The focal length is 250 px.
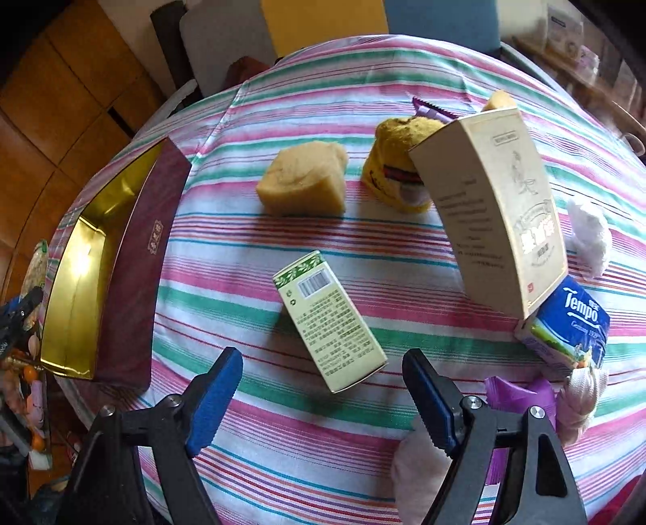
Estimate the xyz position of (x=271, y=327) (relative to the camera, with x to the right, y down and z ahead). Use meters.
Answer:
(-0.033, 0.030, 0.161)

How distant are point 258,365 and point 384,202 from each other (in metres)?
0.148

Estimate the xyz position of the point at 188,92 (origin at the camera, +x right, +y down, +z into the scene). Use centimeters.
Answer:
(-53.6, -76.9, 67.7)

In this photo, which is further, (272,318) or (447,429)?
(272,318)

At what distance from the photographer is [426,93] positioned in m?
0.223

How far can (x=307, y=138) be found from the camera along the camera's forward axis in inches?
9.12

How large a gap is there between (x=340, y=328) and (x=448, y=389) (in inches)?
2.29

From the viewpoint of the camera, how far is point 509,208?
0.079 metres

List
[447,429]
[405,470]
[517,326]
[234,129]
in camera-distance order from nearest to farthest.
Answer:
[447,429]
[405,470]
[517,326]
[234,129]

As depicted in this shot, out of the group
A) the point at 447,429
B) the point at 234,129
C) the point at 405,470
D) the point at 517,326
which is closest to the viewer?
the point at 447,429

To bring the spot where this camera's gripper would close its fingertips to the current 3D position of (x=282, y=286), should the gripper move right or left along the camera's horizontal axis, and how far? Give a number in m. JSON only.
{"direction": "left", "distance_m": 0.022}

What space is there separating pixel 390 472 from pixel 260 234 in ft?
0.630

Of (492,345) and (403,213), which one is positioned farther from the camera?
(403,213)

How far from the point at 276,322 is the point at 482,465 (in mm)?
142

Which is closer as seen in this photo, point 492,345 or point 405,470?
point 405,470

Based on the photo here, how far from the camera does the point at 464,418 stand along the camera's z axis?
65mm

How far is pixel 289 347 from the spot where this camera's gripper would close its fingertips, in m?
0.032

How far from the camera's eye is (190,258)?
200mm

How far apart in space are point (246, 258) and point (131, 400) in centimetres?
17.3

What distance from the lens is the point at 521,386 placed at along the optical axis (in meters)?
0.107

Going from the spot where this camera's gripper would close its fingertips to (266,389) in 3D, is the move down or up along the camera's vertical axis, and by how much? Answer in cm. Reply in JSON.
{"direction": "down", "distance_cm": 3.1}

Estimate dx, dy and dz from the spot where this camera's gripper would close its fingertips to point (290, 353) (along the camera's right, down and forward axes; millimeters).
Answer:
(-21, 8, 22)

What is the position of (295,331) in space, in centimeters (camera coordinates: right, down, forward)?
(-1.6, 3.1, 15.6)

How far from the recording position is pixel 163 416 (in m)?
0.061

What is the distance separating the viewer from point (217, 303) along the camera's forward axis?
0.177m

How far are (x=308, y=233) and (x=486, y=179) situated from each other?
0.130m

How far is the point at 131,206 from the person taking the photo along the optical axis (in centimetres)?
28.4
